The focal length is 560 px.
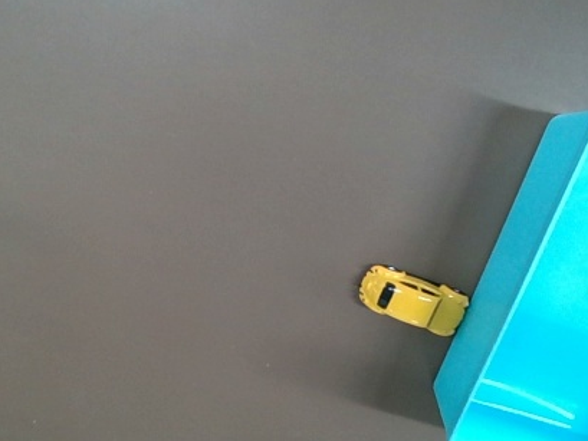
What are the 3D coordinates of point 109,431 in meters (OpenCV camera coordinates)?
(-0.209, 0.240, 0.602)

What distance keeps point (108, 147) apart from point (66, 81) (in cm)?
7.2

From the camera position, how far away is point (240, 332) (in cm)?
57.9

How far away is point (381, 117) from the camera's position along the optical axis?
21.11 inches

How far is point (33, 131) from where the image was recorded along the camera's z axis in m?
0.531

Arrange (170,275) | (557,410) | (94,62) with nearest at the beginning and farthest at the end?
(94,62), (170,275), (557,410)

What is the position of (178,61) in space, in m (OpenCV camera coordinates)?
(-0.107, -0.148, 0.521)

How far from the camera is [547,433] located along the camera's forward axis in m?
0.588

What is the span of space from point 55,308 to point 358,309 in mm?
320

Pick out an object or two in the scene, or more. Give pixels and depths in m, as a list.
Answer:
- car [411,299]: 0.540 m

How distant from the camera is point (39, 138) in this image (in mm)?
533

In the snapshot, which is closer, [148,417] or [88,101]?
[88,101]

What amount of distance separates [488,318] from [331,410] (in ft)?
0.653

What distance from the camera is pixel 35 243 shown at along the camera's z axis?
554 mm

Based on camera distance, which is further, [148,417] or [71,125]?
[148,417]

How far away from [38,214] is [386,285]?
1.163 feet

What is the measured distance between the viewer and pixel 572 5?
20.45 inches

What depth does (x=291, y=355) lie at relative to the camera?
58.6cm
